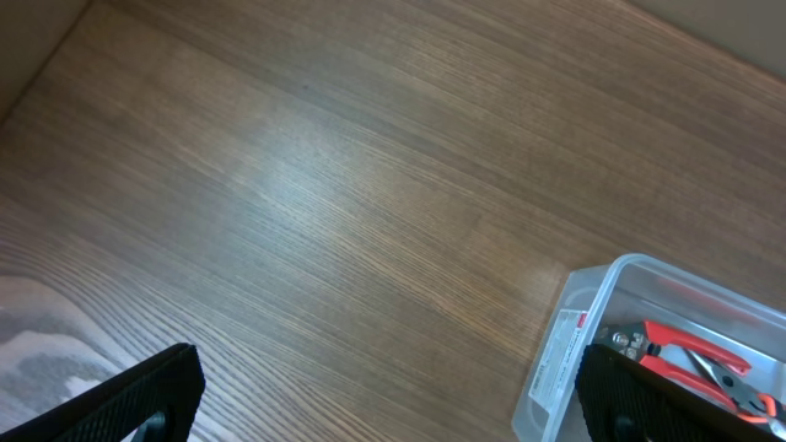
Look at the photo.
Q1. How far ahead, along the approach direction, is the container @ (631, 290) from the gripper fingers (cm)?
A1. around 23.7 centimeters

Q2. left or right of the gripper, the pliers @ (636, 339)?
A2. right

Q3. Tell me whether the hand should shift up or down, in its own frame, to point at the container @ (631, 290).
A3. down

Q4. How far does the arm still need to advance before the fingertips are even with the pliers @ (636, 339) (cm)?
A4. around 20.3 centimeters

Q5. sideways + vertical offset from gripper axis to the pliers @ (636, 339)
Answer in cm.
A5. right 22.0 centimeters and down 18.0 centimeters

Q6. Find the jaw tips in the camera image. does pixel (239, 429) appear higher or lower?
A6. lower

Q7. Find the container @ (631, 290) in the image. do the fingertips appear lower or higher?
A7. lower

